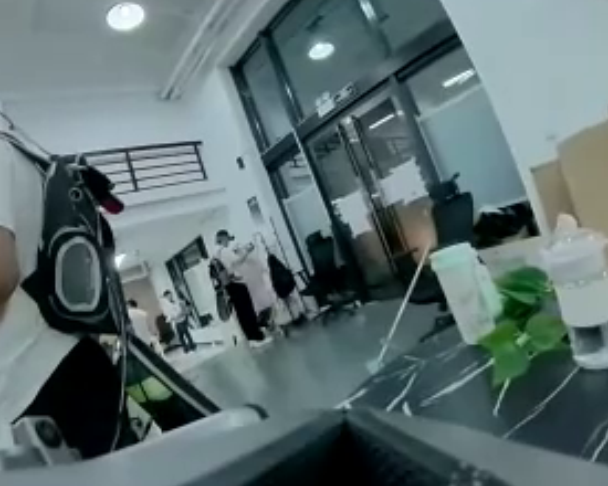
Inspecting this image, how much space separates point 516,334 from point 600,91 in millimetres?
2855

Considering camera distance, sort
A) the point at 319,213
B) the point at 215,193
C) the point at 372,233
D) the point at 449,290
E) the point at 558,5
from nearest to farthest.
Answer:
the point at 449,290, the point at 558,5, the point at 372,233, the point at 319,213, the point at 215,193

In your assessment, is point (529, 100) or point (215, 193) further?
point (215, 193)

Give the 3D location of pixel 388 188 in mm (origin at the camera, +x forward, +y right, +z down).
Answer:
(4016, 1039, -679)

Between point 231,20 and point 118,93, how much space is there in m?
2.219

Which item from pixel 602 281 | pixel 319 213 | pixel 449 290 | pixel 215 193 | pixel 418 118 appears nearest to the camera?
pixel 602 281

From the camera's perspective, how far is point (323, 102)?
4.227m

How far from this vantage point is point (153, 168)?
5155 mm

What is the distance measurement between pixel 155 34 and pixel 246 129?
2127 mm

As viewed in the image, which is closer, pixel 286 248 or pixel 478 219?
pixel 478 219

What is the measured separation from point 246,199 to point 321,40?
8.458 ft

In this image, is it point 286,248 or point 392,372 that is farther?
point 286,248

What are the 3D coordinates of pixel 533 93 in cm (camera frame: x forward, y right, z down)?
(235.6, 196.7, -131.9)

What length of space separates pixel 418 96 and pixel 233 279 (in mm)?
3278

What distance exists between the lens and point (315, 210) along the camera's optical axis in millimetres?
4732

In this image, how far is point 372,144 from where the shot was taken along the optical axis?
4049 mm

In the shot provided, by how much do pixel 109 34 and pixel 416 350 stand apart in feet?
18.916

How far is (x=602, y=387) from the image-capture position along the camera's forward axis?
0.933ft

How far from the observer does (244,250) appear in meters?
4.485

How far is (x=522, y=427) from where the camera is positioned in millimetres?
304

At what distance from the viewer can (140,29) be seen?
4.357 m

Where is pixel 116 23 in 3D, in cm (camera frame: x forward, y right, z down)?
(393.7, -269.4, -306.6)

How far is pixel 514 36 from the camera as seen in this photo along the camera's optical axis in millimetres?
2320
